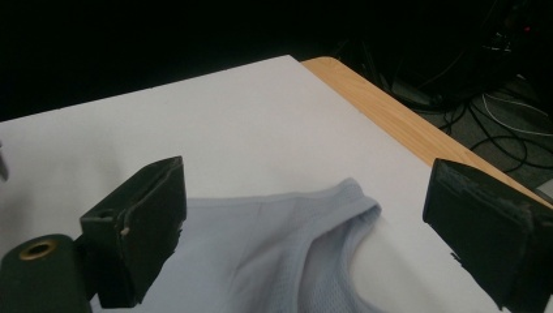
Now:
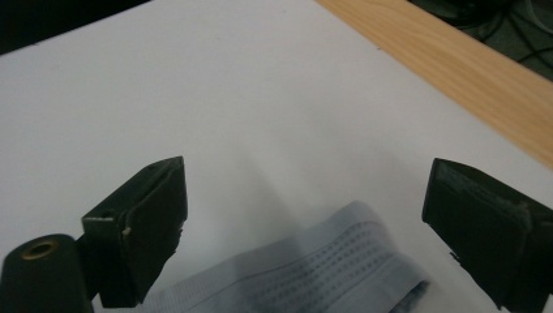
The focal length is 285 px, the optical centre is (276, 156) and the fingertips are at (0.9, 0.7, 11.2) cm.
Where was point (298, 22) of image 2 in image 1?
[311, 93]
